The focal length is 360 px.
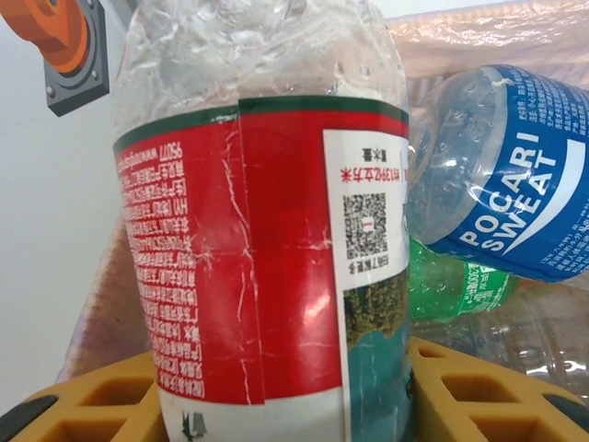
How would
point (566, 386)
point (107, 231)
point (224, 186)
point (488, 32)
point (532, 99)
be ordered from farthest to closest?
1. point (107, 231)
2. point (566, 386)
3. point (488, 32)
4. point (532, 99)
5. point (224, 186)

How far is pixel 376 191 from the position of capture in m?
0.059

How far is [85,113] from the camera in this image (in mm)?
287

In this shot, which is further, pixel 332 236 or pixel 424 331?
pixel 424 331

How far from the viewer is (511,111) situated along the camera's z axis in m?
0.096

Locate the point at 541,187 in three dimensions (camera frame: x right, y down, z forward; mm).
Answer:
(66, -9, 95)

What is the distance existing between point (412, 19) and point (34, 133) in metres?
0.240

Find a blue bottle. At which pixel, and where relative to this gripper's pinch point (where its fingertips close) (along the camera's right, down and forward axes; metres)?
[515,175], offset (0.058, -0.047, 0.002)

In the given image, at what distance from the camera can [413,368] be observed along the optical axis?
73 mm

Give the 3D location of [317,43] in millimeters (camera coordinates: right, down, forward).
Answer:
(4, -28, 56)

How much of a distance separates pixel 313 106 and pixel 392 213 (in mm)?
22

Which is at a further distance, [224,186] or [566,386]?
[566,386]

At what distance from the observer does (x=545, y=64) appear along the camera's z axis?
0.124 meters

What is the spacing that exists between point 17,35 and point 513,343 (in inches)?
13.25

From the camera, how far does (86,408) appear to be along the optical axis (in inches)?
2.39

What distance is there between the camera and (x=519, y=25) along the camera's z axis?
0.115 m

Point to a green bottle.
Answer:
[451,285]

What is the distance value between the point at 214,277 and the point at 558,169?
9.3cm

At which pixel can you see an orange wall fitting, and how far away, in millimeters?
(64, 37), 268 millimeters

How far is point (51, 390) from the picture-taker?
0.218 ft

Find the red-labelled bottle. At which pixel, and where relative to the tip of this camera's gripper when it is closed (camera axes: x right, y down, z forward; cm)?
(258,230), offset (-0.7, -3.4, -4.1)
